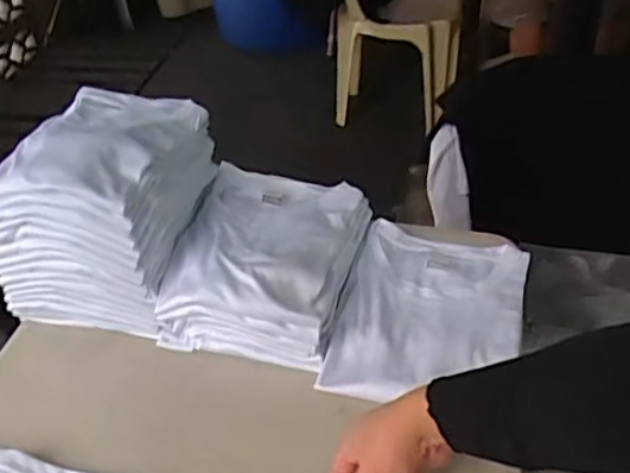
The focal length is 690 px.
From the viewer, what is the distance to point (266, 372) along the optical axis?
0.792 m

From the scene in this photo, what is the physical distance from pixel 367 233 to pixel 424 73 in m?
1.781

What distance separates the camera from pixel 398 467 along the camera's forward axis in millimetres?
563

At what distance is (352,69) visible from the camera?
280.4cm

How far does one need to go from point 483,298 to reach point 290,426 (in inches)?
11.28

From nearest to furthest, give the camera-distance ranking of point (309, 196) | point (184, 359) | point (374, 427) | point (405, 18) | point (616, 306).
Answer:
point (374, 427) → point (184, 359) → point (309, 196) → point (616, 306) → point (405, 18)

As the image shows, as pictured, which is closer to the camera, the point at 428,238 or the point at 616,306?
the point at 428,238

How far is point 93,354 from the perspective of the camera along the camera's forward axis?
2.743 ft

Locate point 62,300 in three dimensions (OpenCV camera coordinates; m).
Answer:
(-0.302, 0.076, 0.809)

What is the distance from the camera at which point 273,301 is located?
762 millimetres

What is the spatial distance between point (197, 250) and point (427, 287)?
0.288m

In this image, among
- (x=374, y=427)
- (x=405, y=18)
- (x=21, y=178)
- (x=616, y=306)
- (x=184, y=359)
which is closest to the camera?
(x=374, y=427)

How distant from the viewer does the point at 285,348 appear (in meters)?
0.783

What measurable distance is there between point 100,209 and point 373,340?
1.118 feet

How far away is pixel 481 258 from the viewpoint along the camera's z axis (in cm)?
91.4

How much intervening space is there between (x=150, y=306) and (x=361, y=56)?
2.143 meters

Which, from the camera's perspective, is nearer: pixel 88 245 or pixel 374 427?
pixel 374 427

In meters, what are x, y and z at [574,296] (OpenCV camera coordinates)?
(0.478, 0.110, 1.297)

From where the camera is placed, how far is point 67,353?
836 millimetres

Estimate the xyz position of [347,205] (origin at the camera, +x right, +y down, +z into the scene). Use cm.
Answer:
(4.2, -4.1, 91.0)

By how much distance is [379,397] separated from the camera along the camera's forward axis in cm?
74.2

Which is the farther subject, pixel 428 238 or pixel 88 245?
pixel 428 238

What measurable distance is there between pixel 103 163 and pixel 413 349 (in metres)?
0.403
